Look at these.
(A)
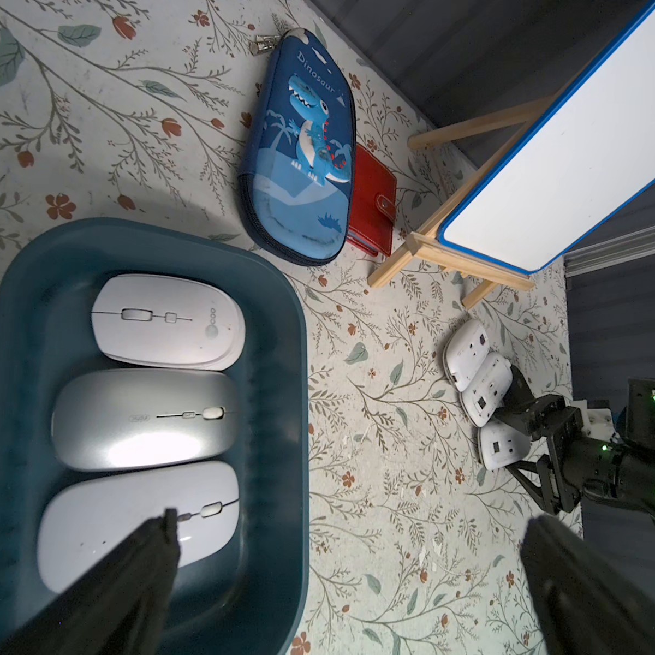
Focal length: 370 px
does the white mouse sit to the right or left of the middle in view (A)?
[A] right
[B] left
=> [B] left
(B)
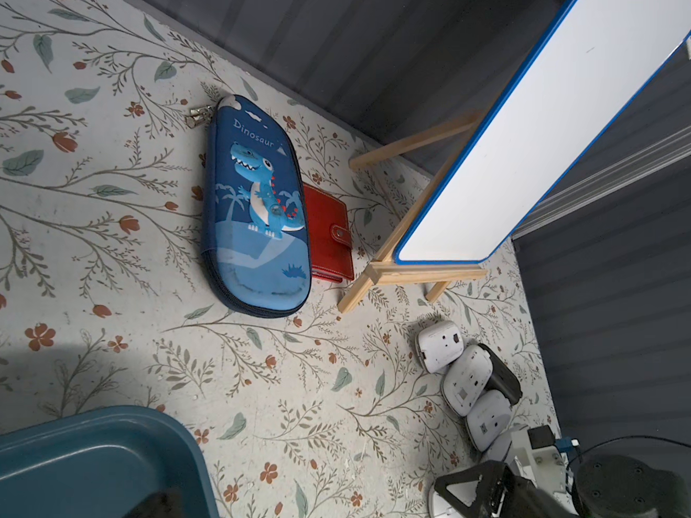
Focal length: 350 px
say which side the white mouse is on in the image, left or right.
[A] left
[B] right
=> [B] right
